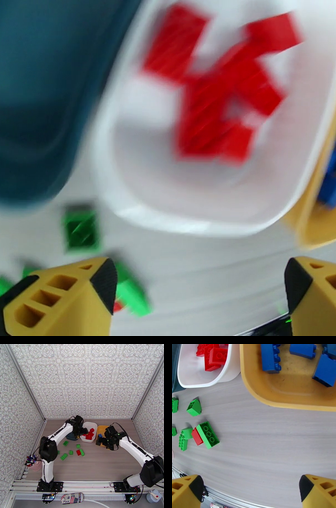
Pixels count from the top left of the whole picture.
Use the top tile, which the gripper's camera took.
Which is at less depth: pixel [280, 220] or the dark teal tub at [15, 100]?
The dark teal tub at [15, 100].
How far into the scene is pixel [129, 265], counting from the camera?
Approximately 219 millimeters.
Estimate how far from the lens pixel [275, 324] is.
Approximately 402 millimeters.
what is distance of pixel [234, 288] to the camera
Approximately 289 millimeters.
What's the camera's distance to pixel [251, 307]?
Approximately 328 millimeters.
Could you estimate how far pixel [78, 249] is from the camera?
Approximately 167 millimeters.
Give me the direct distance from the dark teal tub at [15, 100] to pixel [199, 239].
Approximately 216 millimeters.
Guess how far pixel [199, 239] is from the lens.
Approximately 234 millimeters.
